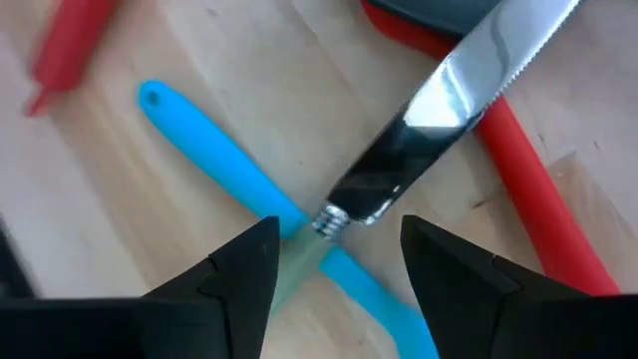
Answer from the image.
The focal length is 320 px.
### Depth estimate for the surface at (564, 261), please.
~9.6cm

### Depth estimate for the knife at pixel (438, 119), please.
~9.0cm

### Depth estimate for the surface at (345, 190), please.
~10.1cm

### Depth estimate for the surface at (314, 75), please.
~11.9cm

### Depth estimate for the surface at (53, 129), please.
~15.8cm

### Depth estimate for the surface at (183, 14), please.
~13.3cm

